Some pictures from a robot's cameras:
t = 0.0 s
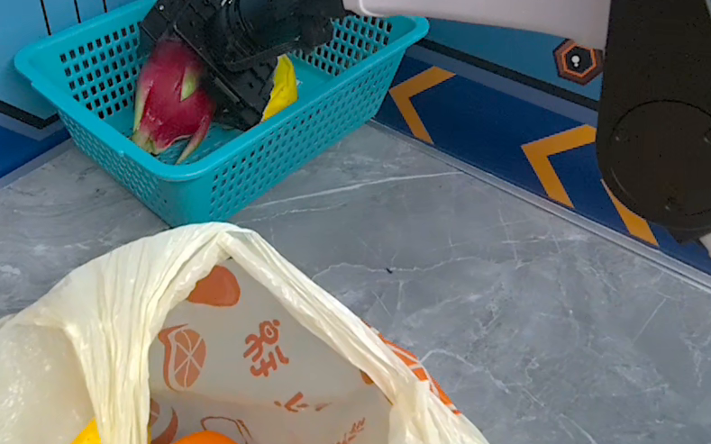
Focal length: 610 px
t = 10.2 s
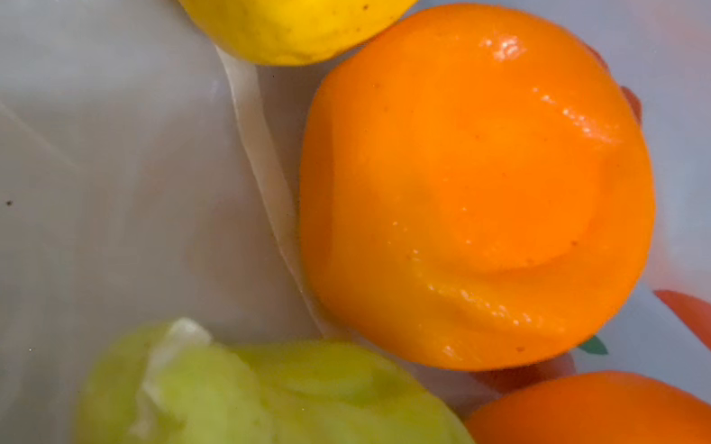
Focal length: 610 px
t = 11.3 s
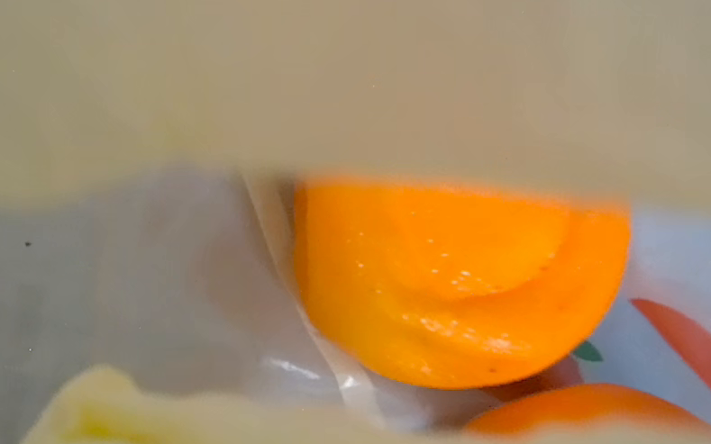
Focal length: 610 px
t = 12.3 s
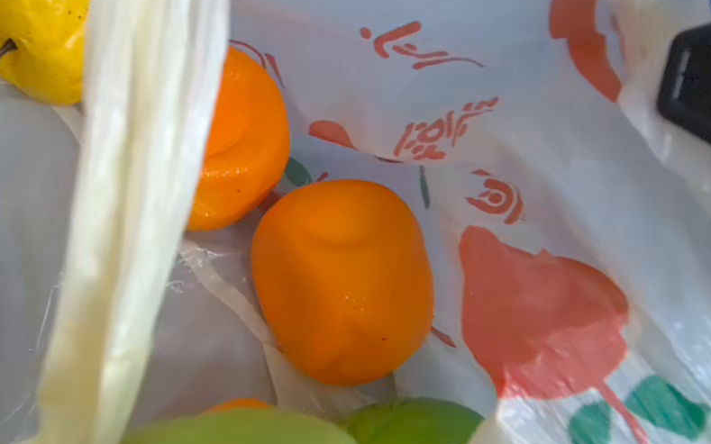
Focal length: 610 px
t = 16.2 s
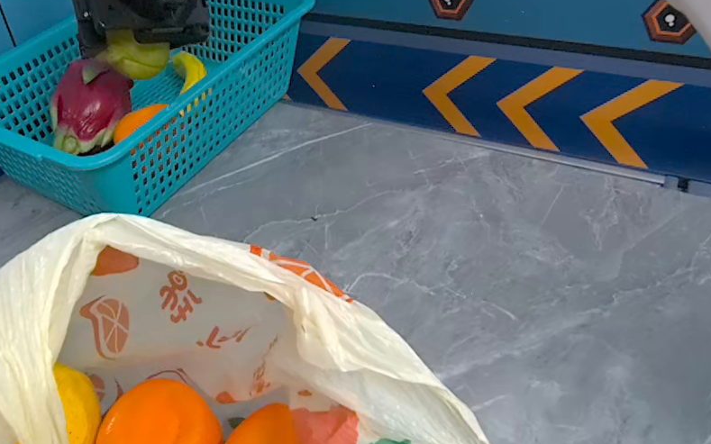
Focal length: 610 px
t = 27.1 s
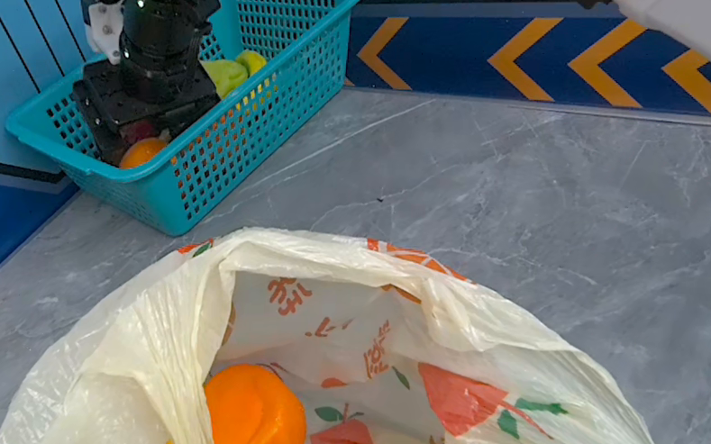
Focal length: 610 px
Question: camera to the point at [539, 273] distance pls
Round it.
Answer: 48 cm

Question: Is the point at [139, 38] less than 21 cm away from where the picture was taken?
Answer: nope

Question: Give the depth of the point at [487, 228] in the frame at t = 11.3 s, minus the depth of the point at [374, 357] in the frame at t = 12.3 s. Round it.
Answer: -9 cm

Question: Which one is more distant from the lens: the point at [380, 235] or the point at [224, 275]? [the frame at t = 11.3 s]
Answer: the point at [224, 275]

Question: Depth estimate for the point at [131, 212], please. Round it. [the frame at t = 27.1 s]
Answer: 60 cm

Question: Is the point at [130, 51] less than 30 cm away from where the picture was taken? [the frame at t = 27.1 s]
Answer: nope

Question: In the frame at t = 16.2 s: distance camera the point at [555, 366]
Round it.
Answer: 44 cm

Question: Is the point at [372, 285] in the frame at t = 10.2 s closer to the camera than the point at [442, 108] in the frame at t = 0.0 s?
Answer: yep

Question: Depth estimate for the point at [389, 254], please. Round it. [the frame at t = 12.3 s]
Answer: 22 cm

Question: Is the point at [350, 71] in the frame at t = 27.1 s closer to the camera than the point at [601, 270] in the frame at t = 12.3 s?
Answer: nope

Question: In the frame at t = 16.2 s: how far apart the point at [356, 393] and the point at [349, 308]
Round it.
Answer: 3 cm

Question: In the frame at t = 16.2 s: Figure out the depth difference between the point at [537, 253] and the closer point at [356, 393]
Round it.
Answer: 28 cm

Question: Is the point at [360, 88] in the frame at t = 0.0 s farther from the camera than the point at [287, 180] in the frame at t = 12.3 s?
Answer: yep

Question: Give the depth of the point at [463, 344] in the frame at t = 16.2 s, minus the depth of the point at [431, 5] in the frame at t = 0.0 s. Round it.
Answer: 11 cm

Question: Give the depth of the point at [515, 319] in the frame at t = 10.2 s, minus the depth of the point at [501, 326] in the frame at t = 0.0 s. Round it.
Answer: -39 cm

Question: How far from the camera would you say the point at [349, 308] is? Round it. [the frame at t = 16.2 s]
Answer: 26 cm

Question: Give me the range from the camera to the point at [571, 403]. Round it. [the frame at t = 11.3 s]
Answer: 14 cm

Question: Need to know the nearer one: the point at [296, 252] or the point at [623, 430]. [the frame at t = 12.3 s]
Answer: the point at [623, 430]

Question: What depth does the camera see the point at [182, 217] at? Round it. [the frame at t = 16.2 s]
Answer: 56 cm

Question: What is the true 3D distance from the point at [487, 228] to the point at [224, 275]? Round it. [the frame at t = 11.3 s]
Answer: 6 cm

